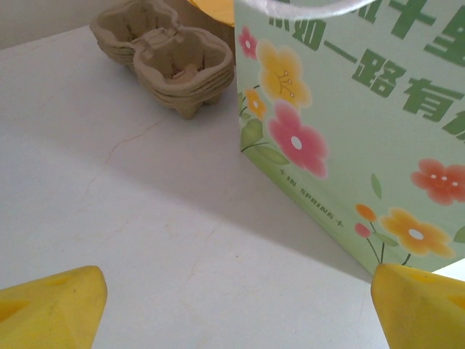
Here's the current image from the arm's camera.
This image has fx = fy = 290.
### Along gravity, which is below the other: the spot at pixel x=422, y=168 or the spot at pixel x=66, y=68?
the spot at pixel x=66, y=68

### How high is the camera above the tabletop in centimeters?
27.3 cm

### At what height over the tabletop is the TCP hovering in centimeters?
17.5 cm

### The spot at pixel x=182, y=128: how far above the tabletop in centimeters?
0.0 cm

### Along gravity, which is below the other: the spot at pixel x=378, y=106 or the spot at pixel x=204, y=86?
the spot at pixel x=204, y=86

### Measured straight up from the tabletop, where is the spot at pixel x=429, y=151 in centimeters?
15.9 cm

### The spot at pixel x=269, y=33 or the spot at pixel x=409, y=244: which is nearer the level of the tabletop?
the spot at pixel x=409, y=244

